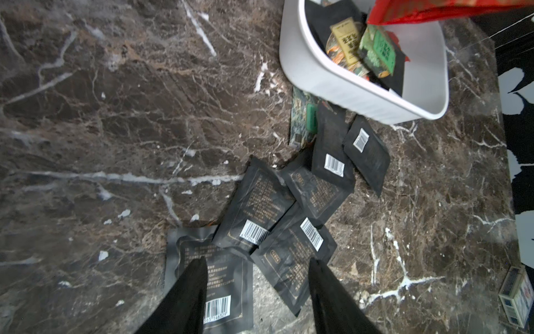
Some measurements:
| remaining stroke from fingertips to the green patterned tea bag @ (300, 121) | 16 centimeters. |
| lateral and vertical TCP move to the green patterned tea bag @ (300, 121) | 5 centimeters to the right and 3 centimeters up. |
